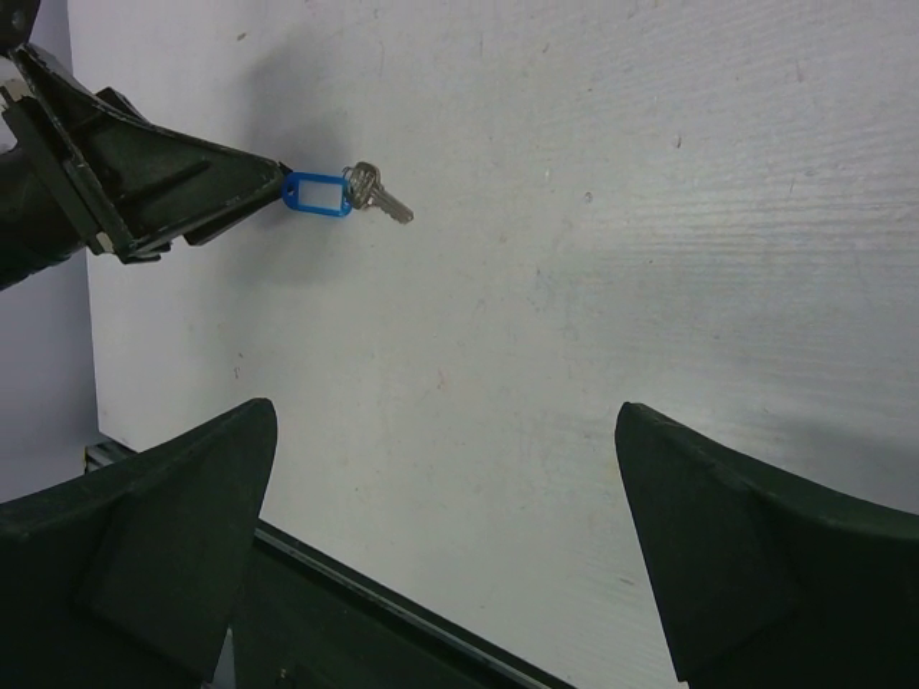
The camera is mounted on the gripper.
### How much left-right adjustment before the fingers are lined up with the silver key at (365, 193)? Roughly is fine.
left by 46 mm

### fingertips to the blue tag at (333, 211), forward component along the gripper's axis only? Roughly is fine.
approx. 181 mm

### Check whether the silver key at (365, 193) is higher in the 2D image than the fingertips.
yes

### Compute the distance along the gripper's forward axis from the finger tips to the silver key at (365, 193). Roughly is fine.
approx. 173 mm

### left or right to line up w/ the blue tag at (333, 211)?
left

